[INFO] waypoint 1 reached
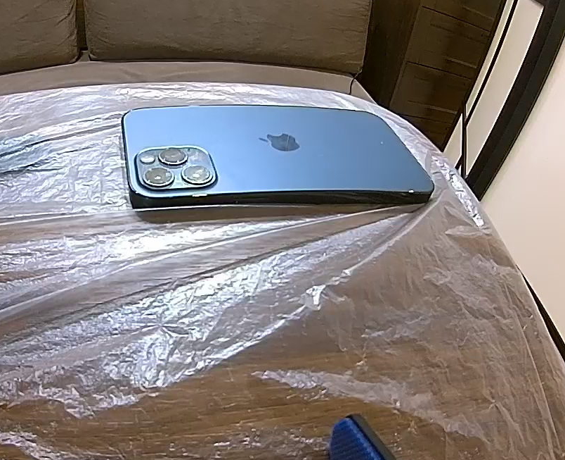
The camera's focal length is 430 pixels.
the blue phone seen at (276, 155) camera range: 7.3 in
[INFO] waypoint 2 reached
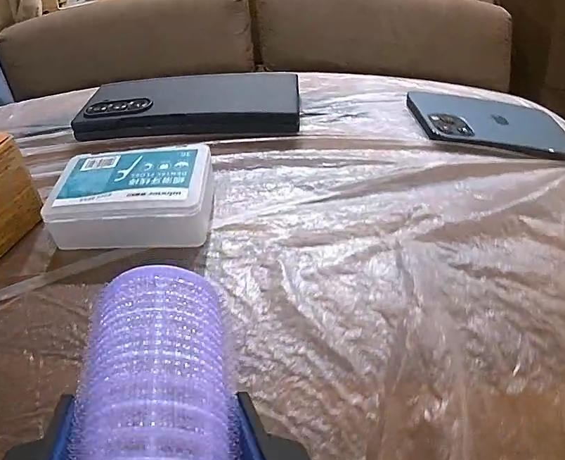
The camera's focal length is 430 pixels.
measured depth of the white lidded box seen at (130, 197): 7.5 in
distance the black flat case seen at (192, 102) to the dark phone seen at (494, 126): 8.7 in
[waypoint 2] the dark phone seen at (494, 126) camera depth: 11.6 in
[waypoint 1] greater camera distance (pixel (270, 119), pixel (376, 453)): Pixel (270, 119)
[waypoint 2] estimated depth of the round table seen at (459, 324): 6.8 in
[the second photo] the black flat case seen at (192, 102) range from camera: 11.1 in
